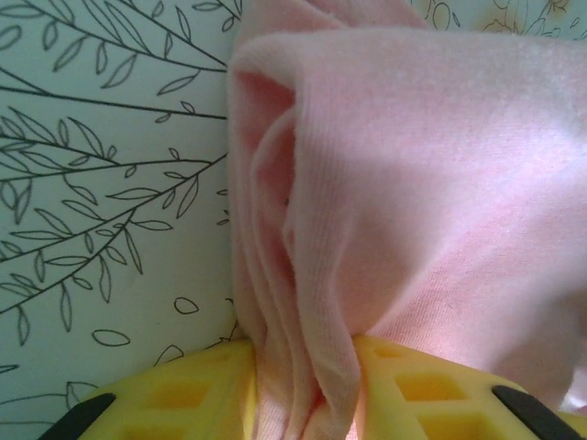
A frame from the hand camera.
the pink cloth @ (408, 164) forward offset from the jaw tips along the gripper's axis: 1.5cm
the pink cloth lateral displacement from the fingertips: right by 2.6cm
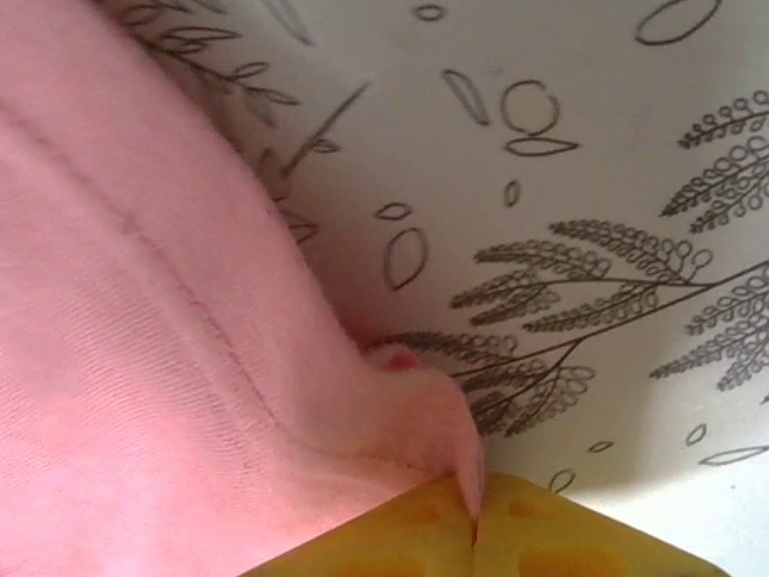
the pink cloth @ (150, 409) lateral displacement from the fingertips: left by 4.4cm
